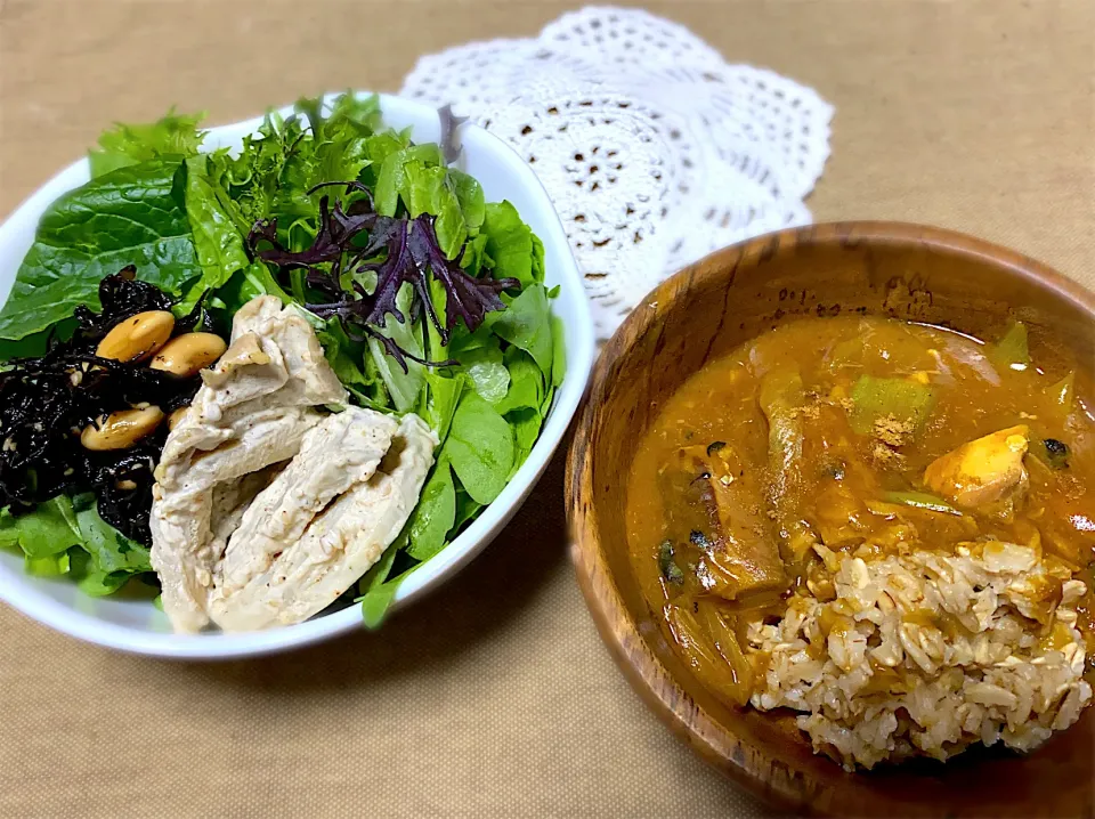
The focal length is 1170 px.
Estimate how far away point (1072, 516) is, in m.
0.301
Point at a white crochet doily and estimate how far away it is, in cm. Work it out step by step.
Location: (641, 140)
Edges: (419, 62), (809, 212)
Apparent span = √((809 − 419)² + (212 − 62)²) = 418 px
Physical span ≈ 14.2 cm
Distance from the camera = focal length × physical span / apparent span = 1170 × 14.2 / 418 = 39.7 cm
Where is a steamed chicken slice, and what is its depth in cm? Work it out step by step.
Location: (232, 443)
Edges: (163, 607), (295, 313)
Apparent span = √((295 − 163)² + (607 − 313)²) = 322 px
Physical span ≈ 8.2 cm
Distance from the camera = focal length × physical span / apparent span = 1170 × 8.2 / 322 = 29.8 cm
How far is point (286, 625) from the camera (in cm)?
28.9
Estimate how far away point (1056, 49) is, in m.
0.430
